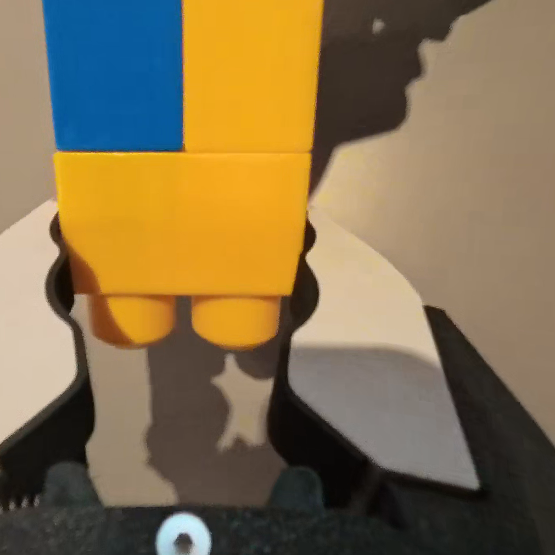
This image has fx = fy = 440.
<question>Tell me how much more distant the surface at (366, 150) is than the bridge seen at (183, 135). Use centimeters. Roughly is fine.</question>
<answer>14cm</answer>
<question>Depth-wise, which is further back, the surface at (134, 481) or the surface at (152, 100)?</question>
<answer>The surface at (134, 481)</answer>
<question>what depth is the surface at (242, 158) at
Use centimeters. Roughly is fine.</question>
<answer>11cm</answer>
